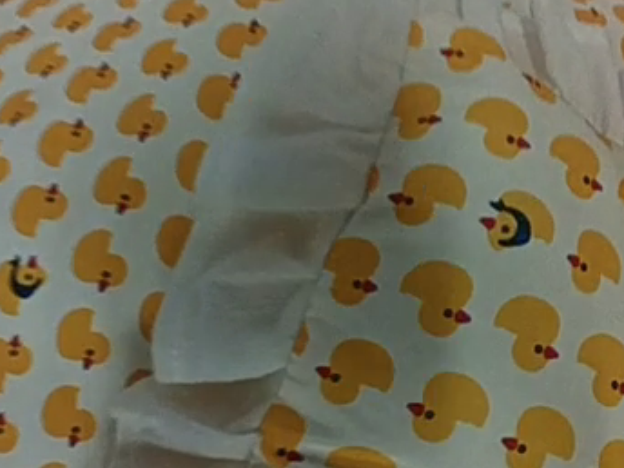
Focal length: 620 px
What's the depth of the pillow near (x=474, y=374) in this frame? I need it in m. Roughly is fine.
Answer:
around 0.14 m
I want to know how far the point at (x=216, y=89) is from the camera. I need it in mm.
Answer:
around 180 mm
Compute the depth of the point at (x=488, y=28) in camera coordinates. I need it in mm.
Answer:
around 161 mm
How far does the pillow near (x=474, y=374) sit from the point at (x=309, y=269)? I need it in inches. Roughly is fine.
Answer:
around 2 in
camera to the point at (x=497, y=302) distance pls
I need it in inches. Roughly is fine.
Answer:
around 5 in
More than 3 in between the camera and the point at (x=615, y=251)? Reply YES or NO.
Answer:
YES
